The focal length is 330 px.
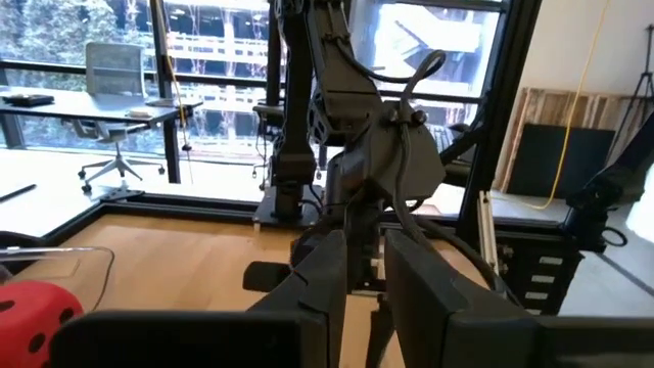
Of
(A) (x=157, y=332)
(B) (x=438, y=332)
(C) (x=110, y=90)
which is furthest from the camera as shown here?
(C) (x=110, y=90)

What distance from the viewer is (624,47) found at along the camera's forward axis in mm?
2311

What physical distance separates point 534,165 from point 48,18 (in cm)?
386.6

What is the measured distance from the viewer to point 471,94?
2.525 metres

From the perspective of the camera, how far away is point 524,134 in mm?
2721

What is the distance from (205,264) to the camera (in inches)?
21.96

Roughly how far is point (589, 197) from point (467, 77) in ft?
6.785

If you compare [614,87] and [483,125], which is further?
[614,87]

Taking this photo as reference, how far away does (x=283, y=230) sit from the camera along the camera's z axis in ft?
2.218

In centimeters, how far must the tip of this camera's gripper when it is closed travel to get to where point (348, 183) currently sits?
20.1

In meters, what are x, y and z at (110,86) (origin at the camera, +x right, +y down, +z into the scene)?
(-1.531, -0.705, 2.285)

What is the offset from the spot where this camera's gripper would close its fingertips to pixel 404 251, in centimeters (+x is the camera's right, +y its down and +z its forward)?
(0.9, -0.2, -2.3)

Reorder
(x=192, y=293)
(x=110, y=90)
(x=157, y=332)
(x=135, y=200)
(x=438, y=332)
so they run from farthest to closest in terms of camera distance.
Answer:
(x=110, y=90), (x=135, y=200), (x=192, y=293), (x=438, y=332), (x=157, y=332)

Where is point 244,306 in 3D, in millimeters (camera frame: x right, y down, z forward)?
(-123, 172, 477)

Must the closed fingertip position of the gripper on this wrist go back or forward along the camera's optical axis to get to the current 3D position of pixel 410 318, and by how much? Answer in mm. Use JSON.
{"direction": "back", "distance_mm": 31}

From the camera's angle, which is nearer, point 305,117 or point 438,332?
point 438,332

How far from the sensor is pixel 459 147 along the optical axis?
61.8 cm

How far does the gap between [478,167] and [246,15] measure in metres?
2.205

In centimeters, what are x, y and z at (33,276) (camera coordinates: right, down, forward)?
(-44.2, 13.3, 48.7)

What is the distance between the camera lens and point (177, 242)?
23.91 inches

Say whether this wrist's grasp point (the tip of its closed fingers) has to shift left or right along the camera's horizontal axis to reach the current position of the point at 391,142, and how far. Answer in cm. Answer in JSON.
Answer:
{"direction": "right", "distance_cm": 4.3}

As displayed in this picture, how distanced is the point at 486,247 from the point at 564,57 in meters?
2.463

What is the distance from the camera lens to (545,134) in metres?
2.715

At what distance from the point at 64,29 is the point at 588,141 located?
13.237 ft

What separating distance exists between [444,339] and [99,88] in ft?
9.314

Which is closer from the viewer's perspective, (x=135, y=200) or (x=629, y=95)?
(x=135, y=200)

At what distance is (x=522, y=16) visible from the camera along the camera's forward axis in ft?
1.721
